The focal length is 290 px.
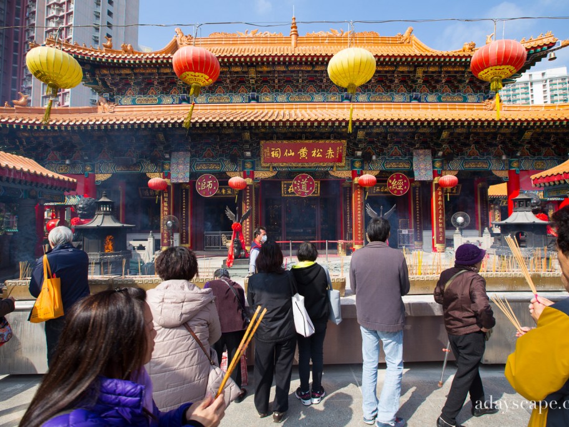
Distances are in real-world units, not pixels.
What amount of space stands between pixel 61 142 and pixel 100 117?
186 cm

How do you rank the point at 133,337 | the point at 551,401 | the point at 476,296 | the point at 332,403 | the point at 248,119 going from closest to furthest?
1. the point at 133,337
2. the point at 551,401
3. the point at 476,296
4. the point at 332,403
5. the point at 248,119

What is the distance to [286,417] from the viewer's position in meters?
2.51

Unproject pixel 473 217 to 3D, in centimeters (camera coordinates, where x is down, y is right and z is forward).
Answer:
(16, 798, 1231)

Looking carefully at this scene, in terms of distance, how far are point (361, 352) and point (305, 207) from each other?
8.74 meters

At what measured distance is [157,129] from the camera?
8.79 metres

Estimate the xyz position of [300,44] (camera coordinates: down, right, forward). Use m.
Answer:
(-7.08, 0.69, 12.37)

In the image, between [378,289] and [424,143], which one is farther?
[424,143]

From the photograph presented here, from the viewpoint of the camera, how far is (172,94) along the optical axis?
10849 millimetres

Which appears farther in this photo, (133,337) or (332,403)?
(332,403)

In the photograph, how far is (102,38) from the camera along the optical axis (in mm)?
36133

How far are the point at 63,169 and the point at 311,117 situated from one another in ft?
26.4

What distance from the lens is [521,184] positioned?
957 cm

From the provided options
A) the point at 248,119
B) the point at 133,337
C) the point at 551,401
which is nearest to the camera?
the point at 133,337

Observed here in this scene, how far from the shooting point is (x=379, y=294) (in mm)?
2360

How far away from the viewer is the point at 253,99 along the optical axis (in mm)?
10774

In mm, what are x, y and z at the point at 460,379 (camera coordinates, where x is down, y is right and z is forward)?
(1303, 1383, 2293)

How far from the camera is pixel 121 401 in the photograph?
32.3 inches

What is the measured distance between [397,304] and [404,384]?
1.31 m

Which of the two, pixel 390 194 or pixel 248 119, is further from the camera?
pixel 390 194

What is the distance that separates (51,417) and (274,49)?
12828mm

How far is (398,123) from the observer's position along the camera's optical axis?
8.38m

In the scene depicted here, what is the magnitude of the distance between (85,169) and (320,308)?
992cm
